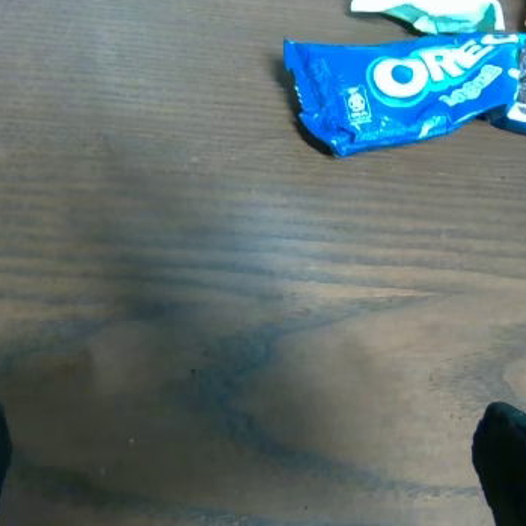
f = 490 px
**Question:** Is the width of the blue pack located at x=394, y=94 above 10 centimetres? (yes/no)
**Answer:** No

